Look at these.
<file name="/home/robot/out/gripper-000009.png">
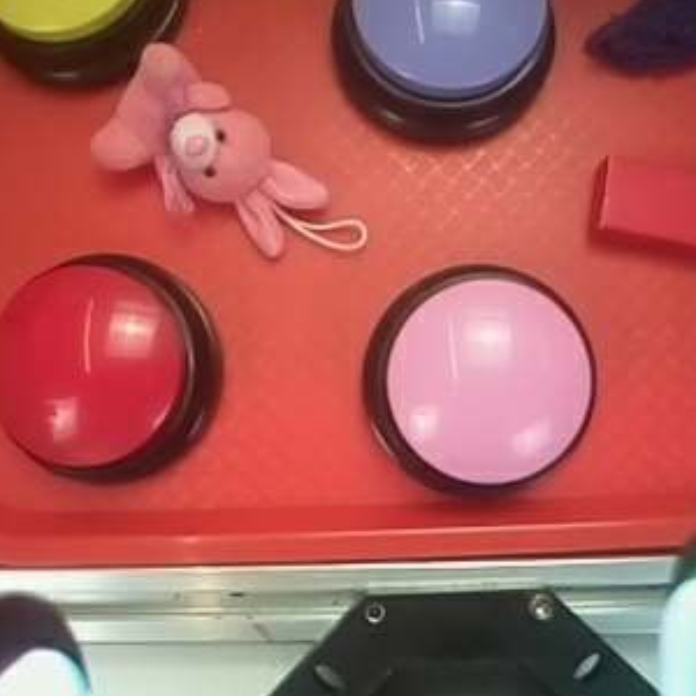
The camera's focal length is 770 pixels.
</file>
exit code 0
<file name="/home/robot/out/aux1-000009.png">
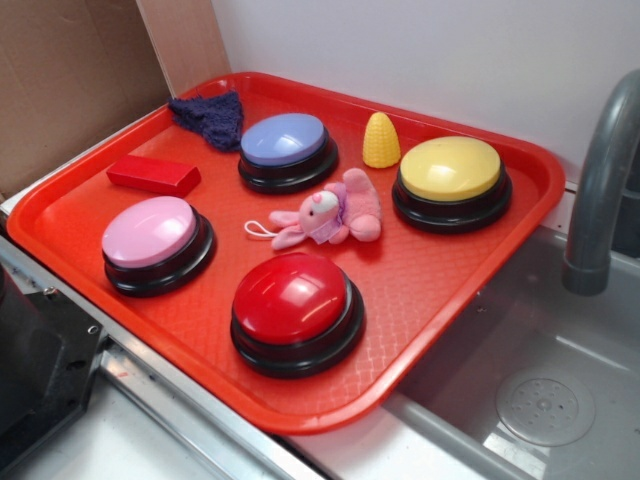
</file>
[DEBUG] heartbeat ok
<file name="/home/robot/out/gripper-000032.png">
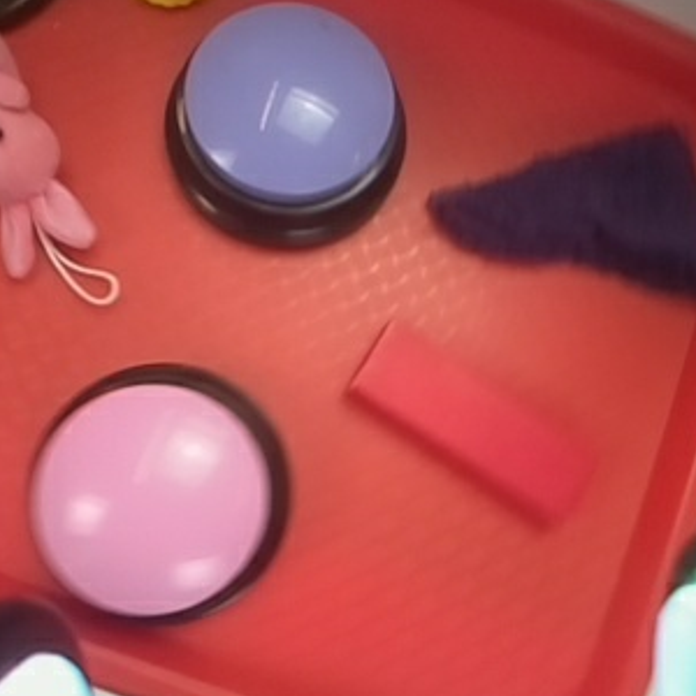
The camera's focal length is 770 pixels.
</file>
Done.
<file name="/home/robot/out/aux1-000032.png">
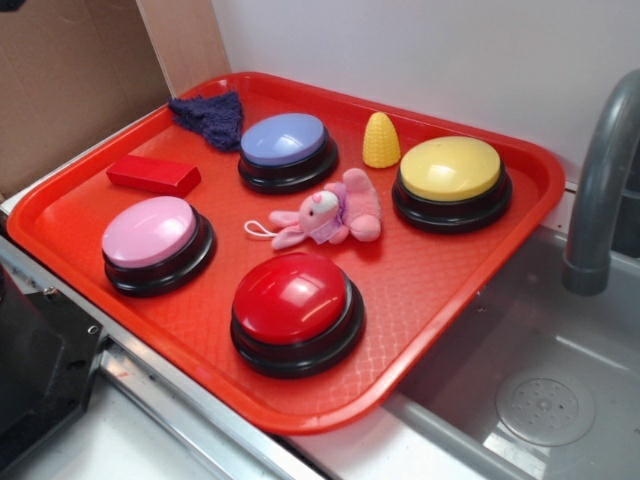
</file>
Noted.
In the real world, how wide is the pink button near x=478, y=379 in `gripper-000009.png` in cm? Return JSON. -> {"result_cm": 8.3}
